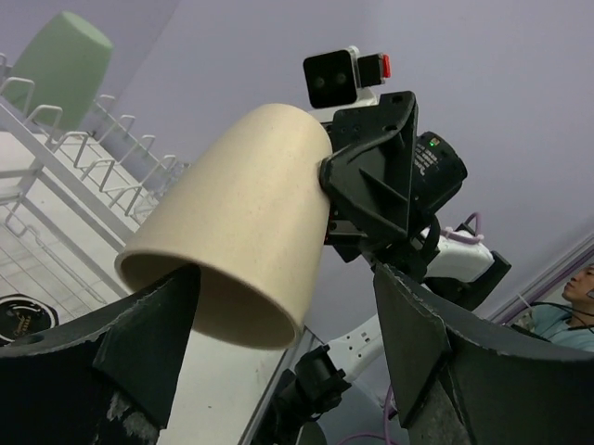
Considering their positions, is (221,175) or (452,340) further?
(221,175)

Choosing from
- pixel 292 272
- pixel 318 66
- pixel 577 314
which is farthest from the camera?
pixel 577 314

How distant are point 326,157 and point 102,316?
117 millimetres

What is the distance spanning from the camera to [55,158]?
1.065ft

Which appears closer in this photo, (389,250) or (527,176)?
(389,250)

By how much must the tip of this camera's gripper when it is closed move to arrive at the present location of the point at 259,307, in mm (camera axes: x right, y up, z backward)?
(-11, -12, -13)

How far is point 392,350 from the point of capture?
121 mm

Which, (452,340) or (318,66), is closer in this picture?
(452,340)

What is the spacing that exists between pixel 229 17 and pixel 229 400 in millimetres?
817

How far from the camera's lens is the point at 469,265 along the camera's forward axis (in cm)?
48.1

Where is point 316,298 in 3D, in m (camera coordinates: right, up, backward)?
(0.033, -0.186, -0.915)

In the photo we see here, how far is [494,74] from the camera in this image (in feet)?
2.438

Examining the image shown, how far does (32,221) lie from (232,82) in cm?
51.7

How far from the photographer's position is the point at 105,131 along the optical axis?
3.118 ft

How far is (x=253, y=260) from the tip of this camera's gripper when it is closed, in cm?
3.2

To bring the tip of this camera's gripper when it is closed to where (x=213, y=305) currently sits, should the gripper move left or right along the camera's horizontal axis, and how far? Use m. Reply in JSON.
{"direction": "left", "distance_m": 0.033}

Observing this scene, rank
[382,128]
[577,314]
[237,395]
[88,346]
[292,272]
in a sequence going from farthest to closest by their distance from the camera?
[577,314] → [237,395] → [382,128] → [292,272] → [88,346]

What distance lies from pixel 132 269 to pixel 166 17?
91.2cm

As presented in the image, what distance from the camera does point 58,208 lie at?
63.3 cm

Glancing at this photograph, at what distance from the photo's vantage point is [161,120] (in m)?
0.920

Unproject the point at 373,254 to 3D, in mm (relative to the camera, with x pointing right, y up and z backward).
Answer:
(66, -27, -339)

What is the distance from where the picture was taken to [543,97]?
0.730 meters

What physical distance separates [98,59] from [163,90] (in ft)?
1.898

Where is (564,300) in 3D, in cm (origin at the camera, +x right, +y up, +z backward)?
(56.4, -16.2, -77.0)

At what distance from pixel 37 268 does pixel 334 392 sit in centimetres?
48.1

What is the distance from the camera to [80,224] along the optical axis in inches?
25.22

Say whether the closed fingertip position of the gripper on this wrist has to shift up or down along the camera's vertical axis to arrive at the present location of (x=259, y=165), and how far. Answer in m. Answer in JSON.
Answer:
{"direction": "up", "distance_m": 0.048}
